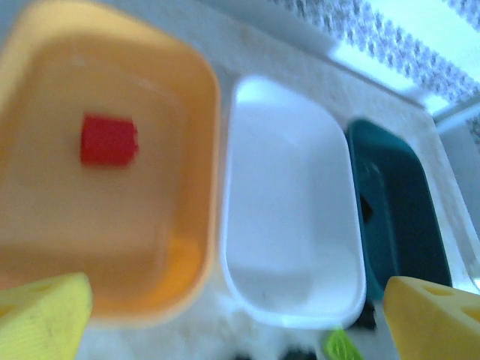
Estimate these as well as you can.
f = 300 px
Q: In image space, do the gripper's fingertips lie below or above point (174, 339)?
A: above
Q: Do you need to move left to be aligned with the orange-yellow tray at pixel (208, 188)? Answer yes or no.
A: yes
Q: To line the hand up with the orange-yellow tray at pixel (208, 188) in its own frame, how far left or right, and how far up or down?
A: left: 2.3 cm, down: 3.8 cm
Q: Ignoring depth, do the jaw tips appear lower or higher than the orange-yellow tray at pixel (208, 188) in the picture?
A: lower
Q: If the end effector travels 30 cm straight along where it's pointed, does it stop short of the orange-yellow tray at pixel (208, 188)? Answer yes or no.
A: no
